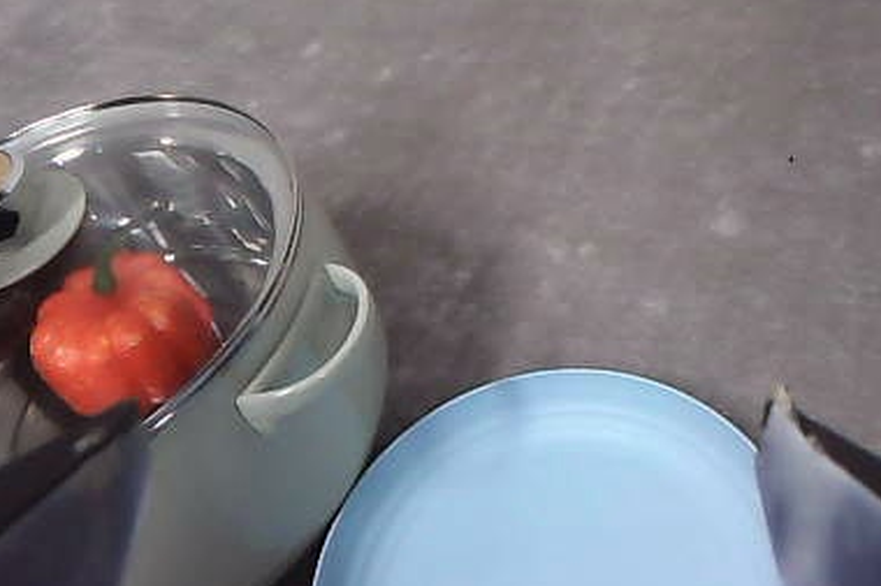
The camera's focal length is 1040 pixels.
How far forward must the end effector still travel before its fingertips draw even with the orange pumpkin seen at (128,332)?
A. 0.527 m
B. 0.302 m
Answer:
B
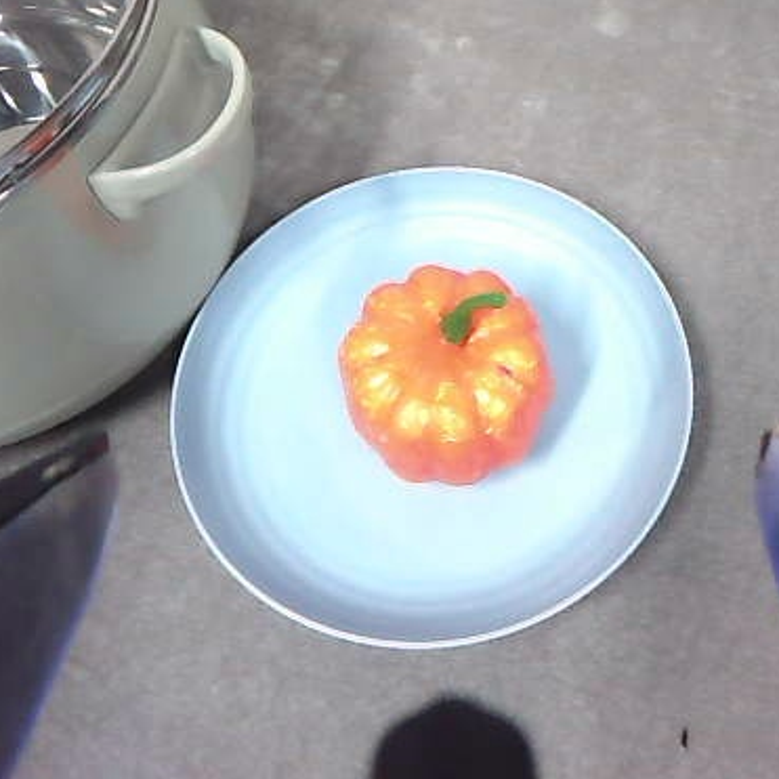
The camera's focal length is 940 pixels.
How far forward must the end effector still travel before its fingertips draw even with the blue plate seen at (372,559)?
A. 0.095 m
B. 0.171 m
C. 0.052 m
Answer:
B
